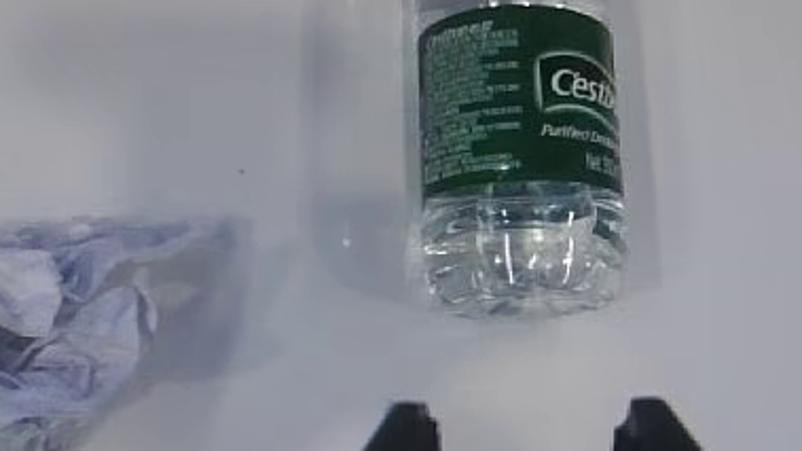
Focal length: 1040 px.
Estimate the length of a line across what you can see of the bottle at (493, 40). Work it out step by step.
Real size ≈ 5.8 cm
Edge pixels: (418, 42), (610, 39)
Apparent size = √((610 − 418)² + (42 − 39)²) = 192 px
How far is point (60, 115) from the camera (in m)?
0.330
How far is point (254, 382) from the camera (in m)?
0.316
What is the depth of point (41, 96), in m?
0.331
